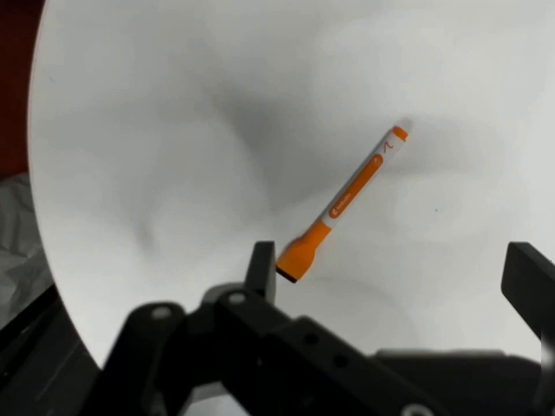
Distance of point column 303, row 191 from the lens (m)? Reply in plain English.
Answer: It's about 0.27 m away.
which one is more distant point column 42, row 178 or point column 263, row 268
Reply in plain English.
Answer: Point column 42, row 178 is the farther one.
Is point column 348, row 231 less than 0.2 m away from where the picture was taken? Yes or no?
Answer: No
